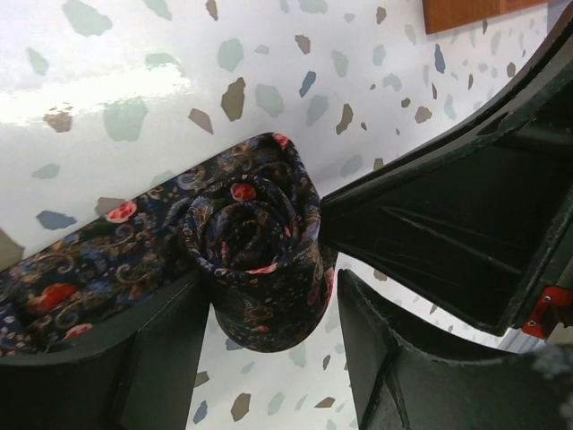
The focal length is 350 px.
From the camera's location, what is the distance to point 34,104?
0.120 metres

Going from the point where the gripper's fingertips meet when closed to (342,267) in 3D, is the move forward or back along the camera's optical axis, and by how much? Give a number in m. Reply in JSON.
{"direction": "forward", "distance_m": 0.079}

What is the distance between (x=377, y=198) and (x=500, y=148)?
0.140ft

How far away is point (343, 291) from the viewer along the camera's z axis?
0.132 m

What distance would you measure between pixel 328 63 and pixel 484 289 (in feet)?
0.467

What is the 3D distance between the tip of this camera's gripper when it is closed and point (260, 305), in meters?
0.025

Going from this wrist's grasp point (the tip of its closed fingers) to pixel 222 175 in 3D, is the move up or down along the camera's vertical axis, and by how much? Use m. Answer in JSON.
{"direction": "up", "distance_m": 0.044}

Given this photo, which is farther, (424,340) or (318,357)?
(318,357)

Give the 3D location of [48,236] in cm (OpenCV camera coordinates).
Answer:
(-9.0, 0.7, 12.8)

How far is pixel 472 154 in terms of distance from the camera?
0.108 m

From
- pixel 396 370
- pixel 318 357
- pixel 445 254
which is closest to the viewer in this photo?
pixel 396 370

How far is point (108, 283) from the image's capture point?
0.130 m

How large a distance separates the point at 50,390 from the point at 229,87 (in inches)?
5.57

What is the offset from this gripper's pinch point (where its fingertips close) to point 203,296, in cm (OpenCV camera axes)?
(-2.6, 0.6, -1.4)

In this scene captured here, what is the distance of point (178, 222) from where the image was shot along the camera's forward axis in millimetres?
151

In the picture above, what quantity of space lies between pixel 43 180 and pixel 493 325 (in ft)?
0.535

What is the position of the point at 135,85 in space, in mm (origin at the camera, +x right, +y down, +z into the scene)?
(-62, -53, 138)

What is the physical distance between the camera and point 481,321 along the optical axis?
4.54 inches

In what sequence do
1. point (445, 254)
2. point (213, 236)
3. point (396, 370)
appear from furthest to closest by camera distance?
point (213, 236)
point (445, 254)
point (396, 370)

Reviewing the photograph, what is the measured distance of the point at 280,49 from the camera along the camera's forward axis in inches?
6.90

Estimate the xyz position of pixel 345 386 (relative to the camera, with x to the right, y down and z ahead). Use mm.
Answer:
(37, 119, 246)

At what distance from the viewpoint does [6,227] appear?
0.394ft

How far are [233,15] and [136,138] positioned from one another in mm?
72

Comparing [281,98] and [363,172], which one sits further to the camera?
[363,172]

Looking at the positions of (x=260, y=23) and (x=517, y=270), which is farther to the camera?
(x=260, y=23)

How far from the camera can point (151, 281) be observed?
141 millimetres

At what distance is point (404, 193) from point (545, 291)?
0.170 ft
